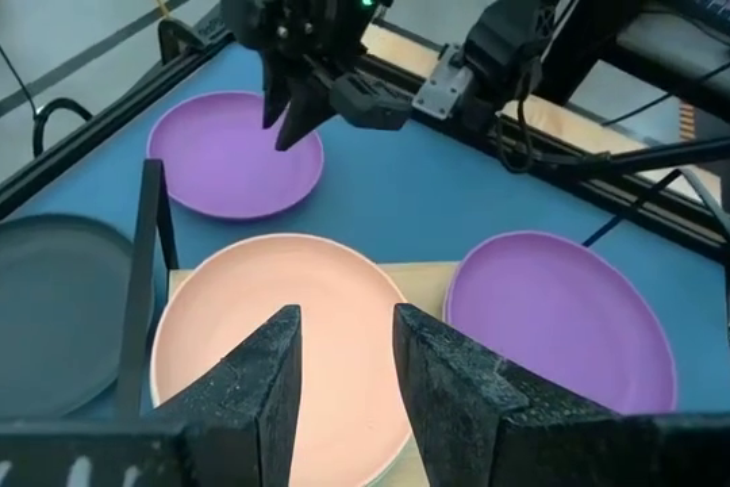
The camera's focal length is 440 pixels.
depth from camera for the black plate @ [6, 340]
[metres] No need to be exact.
0.36 meters
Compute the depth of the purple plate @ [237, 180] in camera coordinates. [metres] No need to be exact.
0.49 meters
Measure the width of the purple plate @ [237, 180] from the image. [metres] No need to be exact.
0.19 meters
